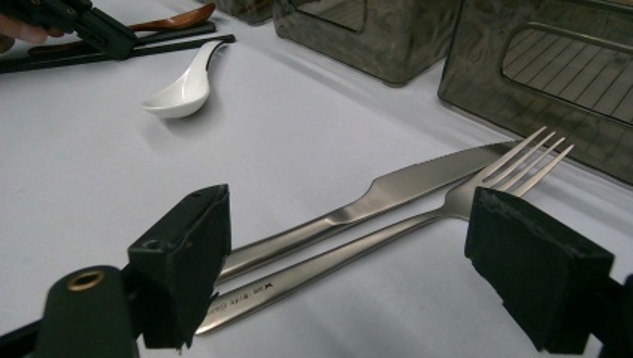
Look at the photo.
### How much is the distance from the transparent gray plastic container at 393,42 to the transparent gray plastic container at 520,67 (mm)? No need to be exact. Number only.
85

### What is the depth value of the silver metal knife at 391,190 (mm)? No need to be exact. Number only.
170

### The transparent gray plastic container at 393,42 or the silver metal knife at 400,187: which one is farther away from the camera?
transparent gray plastic container

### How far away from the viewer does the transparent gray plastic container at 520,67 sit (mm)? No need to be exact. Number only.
212

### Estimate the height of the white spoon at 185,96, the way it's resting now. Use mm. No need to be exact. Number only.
20

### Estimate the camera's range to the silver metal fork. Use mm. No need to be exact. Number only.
169

